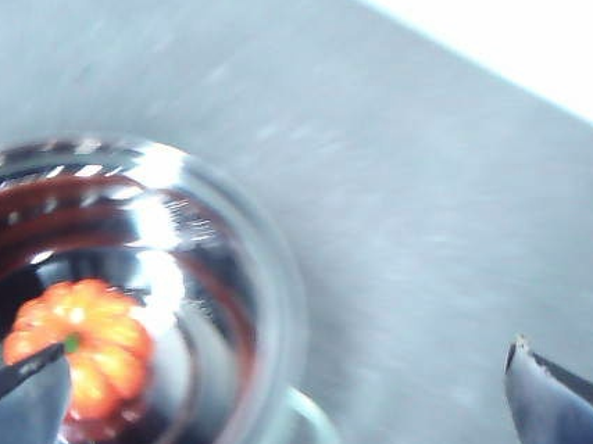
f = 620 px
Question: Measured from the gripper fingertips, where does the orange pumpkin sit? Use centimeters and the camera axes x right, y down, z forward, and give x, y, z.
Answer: (-11.2, 1.7, 21.1)

